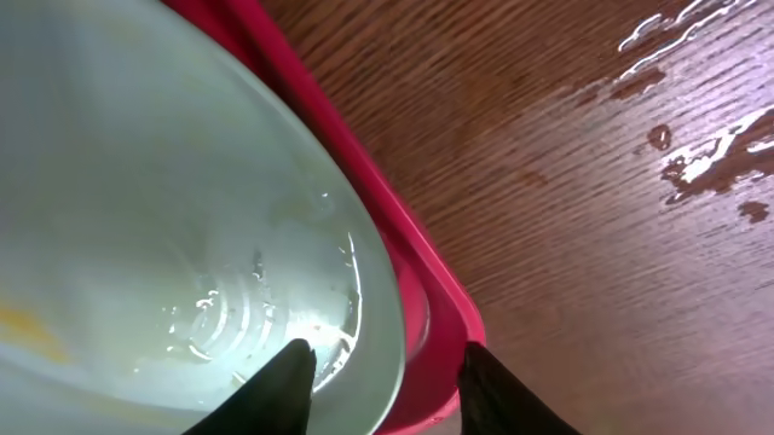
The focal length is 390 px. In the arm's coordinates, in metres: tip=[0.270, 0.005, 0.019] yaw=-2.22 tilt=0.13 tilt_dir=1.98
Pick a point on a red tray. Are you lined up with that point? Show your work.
Red tray: pixel (416, 301)
Where the gripper would land: (390, 280)
Offset right in the picture ~ 0.008 m
Offset up in the picture ~ -0.008 m
Picture right, in the arm's axes = (cos(yaw), sin(yaw)) = (cos(-2.22), sin(-2.22)) = (-0.605, -0.797)
Picture up, in the arm's axes = (-sin(yaw), cos(yaw)) = (0.797, -0.605)
Move = offset right * picture right + offset up * picture up = 0.008 * (-0.605, -0.797) + (-0.008) * (0.797, -0.605) = (-0.011, -0.002) m
New position = tip + move = (0.270, 0.005) + (-0.011, -0.002) = (0.259, 0.003) m
Distance to move = sqrt((-0.011)**2 + (-0.002)**2) = 0.011 m
Lined up (within 0.02 m)? 0.011 < 0.02, so yes
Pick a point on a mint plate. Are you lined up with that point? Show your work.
Mint plate: pixel (144, 218)
Where the gripper would land: (390, 280)
Offset right in the picture ~ -0.073 m
Offset up in the picture ~ 0.019 m
Picture right, in the arm's axes = (cos(yaw), sin(yaw)) = (cos(-2.22), sin(-2.22)) = (-0.605, -0.797)
Picture up, in the arm's axes = (-sin(yaw), cos(yaw)) = (0.797, -0.605)
Move = offset right * picture right + offset up * picture up = -0.073 * (-0.605, -0.797) + 0.019 * (0.797, -0.605) = (0.059, 0.047) m
New position = tip + move = (0.270, 0.005) + (0.059, 0.047) = (0.329, 0.052) m
Distance to move = sqrt(0.059**2 + 0.047**2) = 0.075 m
Lined up (within 0.02 m)? 0.075 >= 0.02, so no
